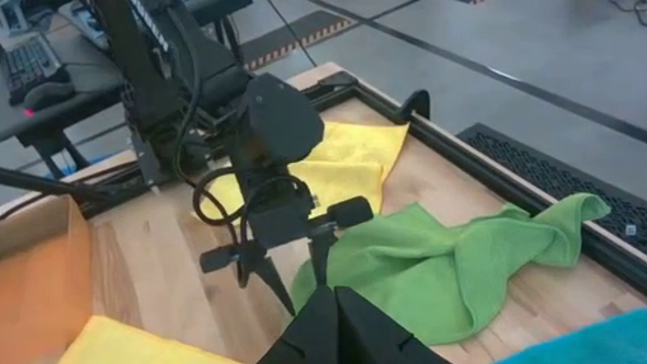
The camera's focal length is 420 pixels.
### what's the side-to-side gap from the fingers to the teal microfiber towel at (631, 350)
302 millimetres to the right.

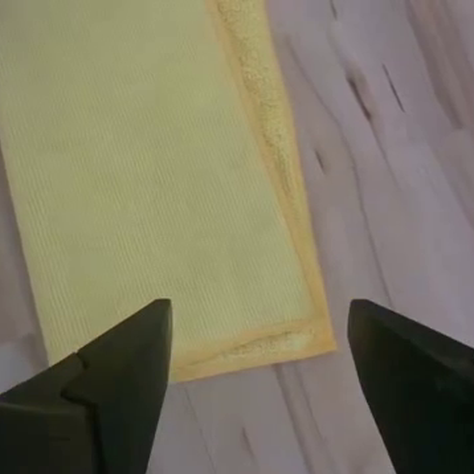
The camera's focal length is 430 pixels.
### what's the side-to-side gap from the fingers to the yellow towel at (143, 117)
54 millimetres to the left.

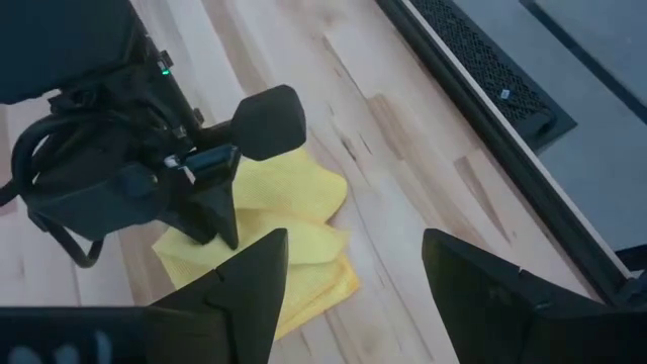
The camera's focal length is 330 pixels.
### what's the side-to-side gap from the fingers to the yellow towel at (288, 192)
48 millimetres to the left.

